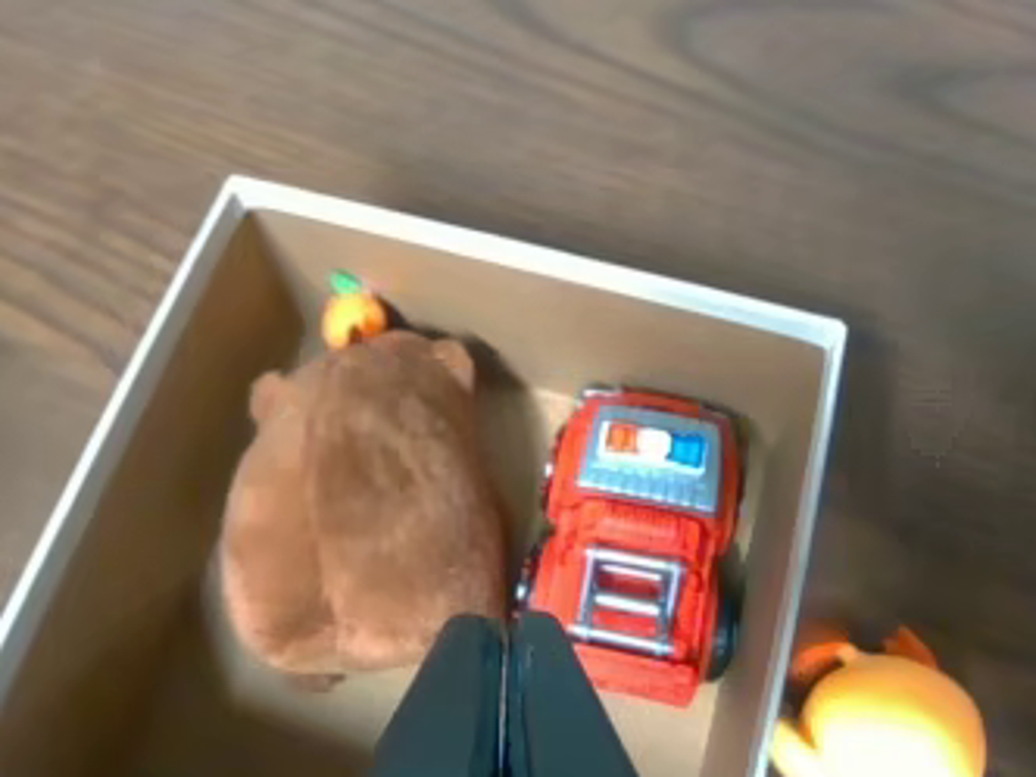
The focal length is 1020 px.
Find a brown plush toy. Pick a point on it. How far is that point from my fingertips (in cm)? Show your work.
Where the fingertips would meet: pixel (487, 698), depth ≈ 9.5 cm
Brown plush toy: pixel (363, 532), depth ≈ 26.9 cm
Ahead = object depth - fingertip depth = 26.9 - 9.5 = 17.4 cm
Right of the fingertips ≈ -3.3 cm
Down from the fingertips ≈ 2.0 cm
Total distance = sqrt(ahead^2 + right^2 + down^2) = sqrt(17.4^2 + (-3.3)^2 + 2.0^2) = 17.8 cm
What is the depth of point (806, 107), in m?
0.427
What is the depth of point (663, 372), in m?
0.327
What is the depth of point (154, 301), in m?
0.406
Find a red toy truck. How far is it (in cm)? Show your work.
Pixel: (619, 575)
Edge pixels: (607, 686), (678, 402)
Apparent size = sqrt((678 - 607)^2 + (686 - 402)^2) = 293 px
Actual size ≈ 8.5 cm
Depth = focal length * actual size / apparent size = 1020 * 8.5 / 293 = 29.6 cm
